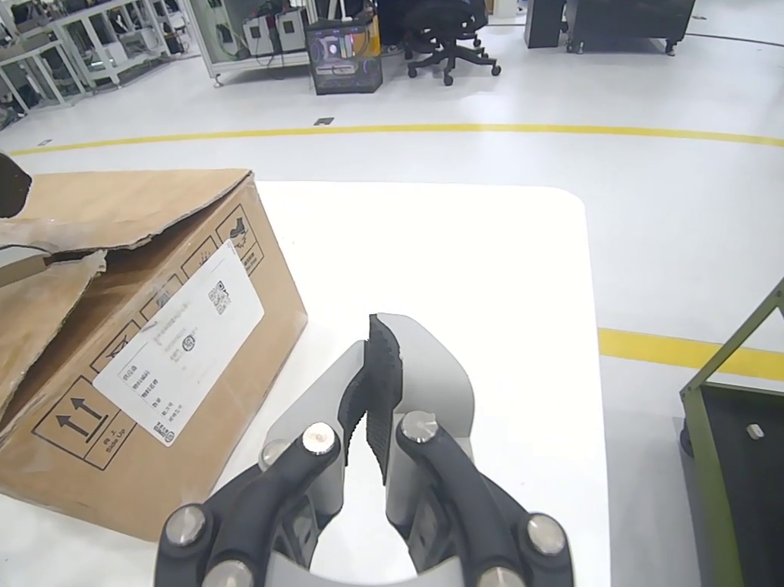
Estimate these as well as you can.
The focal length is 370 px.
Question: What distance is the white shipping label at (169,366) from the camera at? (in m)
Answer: Maybe 0.23 m.

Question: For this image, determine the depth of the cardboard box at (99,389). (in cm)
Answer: It's 19 cm away.

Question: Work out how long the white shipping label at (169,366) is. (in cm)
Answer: around 13 cm

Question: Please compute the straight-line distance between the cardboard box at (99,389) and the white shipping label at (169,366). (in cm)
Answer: I'd say 4 cm.

